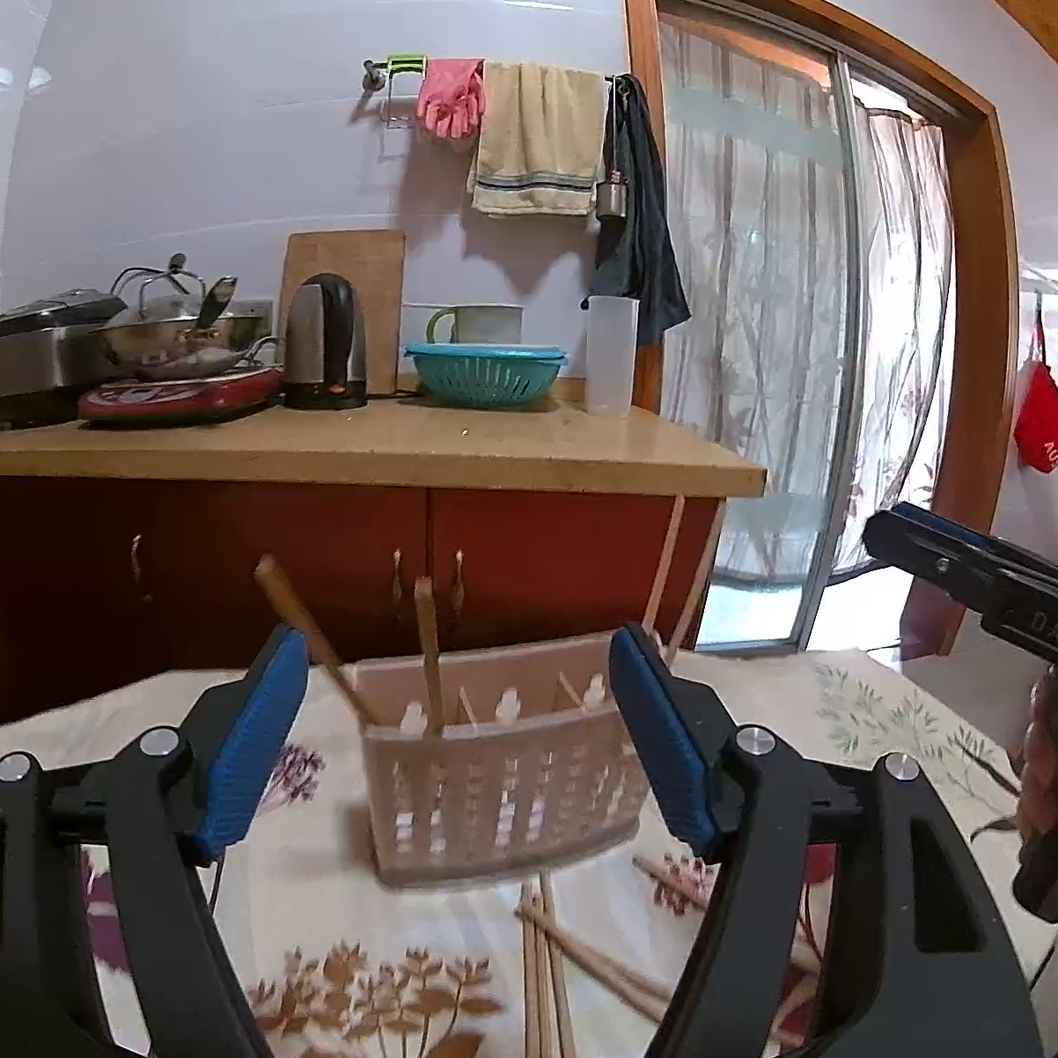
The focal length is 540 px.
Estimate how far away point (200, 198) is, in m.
0.99
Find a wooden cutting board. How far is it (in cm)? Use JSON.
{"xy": [364, 256], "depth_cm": 101.7}
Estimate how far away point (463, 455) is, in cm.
58.4
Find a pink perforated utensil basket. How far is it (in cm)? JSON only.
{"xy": [472, 800], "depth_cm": 25.2}
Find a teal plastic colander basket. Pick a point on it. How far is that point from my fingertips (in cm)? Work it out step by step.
Where the fingertips would meet: pixel (458, 638), depth ≈ 13.1 cm
Teal plastic colander basket: pixel (462, 375), depth ≈ 87.2 cm
Forward = object depth − fingertip depth = 87.2 − 13.1 = 74.1 cm
Right of the fingertips ≈ 0.5 cm
Down from the fingertips ≈ -23.3 cm
Total distance = √(forward² + right² + down²) = √(74.1² + 0.5² + (-23.3)²) = 77.7 cm
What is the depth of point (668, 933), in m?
0.23
